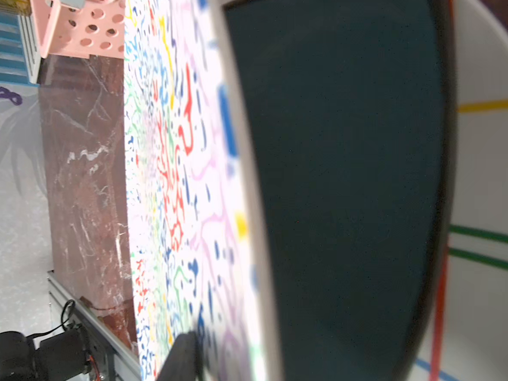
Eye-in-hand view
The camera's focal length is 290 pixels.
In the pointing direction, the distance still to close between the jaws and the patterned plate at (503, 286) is 0.6 centimetres.
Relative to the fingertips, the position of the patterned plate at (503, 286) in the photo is higher.
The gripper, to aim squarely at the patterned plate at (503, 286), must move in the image up.
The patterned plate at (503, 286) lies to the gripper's right.
